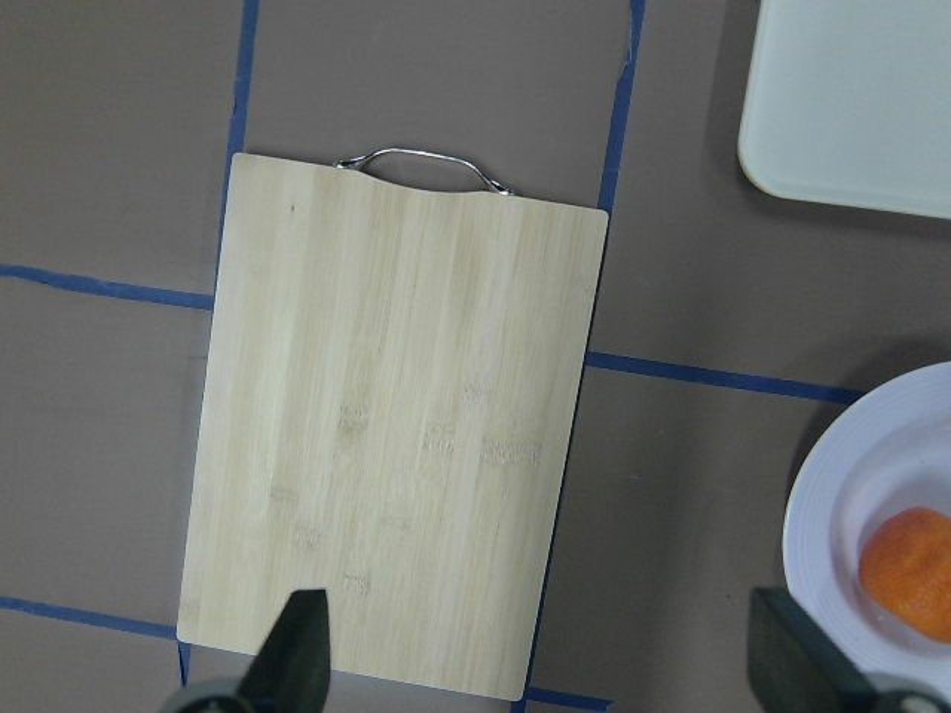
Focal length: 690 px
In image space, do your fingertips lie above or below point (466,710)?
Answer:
Above.
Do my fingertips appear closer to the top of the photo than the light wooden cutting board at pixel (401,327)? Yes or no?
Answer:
No.
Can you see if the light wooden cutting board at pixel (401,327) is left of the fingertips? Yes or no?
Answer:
Yes.
